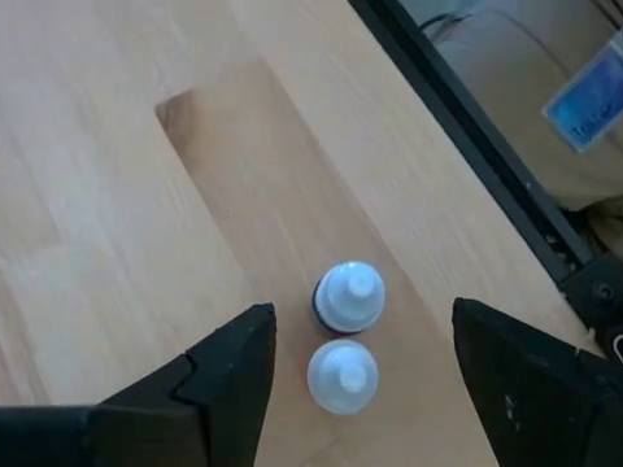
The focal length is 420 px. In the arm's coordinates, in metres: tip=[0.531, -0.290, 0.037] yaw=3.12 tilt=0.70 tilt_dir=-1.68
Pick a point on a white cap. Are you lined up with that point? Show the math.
White cap: at (349, 297)
Where the gripper would land if lowered straight down: (361, 311)
Offset right in the picture ≈ -0.005 m
Offset up in the picture ≈ 0.002 m
Picture right, in the arm's axes = (cos(yaw), sin(yaw)) = (cos(3.12), sin(3.12)) = (-1.000, 0.022)
Picture up, in the arm's axes = (-sin(yaw), cos(yaw)) = (-0.022, -1.000)
Move = offset right · picture right + offset up · picture up = -0.005 · (-1.000, 0.022) + 0.002 · (-0.022, -1.000) = (0.005, -0.002) m
Goal = tip + move = (0.531, -0.290) + (0.005, -0.002) = (0.536, -0.292) m
Length of the move = √(0.005² + (-0.002)²) = 0.005 m
Lined up (within 0.02 m)? 0.005 < 0.02, so yes
